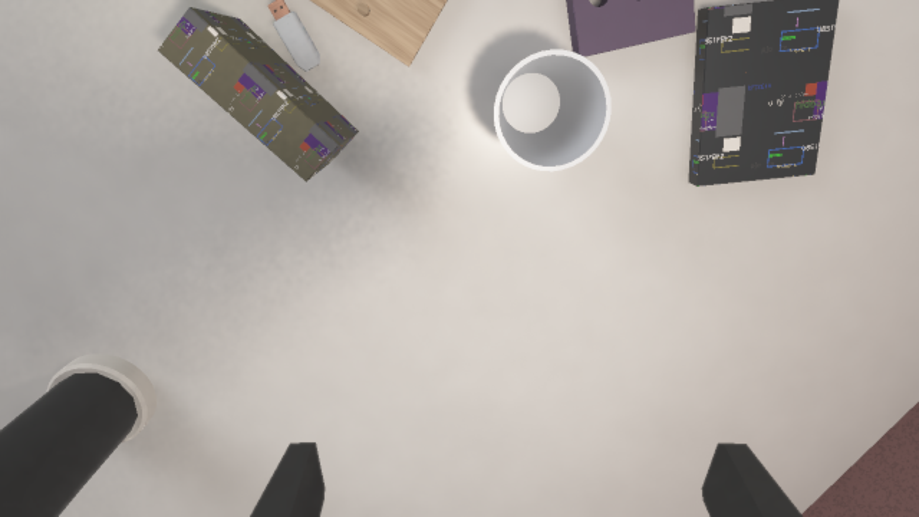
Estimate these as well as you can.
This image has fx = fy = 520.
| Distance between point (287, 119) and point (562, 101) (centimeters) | 20.6 |
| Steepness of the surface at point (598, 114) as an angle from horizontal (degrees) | 82 |
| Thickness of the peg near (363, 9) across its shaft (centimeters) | 0.8 |
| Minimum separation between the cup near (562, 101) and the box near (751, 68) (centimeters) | 10.1 |
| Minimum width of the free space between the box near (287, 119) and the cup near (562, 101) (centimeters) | 10.3 |
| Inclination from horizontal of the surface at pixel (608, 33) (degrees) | 0 |
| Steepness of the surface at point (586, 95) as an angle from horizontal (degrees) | 83 |
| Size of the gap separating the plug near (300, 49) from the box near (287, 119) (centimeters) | 0.5 |
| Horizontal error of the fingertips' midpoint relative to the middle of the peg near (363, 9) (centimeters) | 13.2 |
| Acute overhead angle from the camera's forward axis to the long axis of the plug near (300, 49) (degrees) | 24 |
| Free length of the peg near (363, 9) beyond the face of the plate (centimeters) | 0.8 |
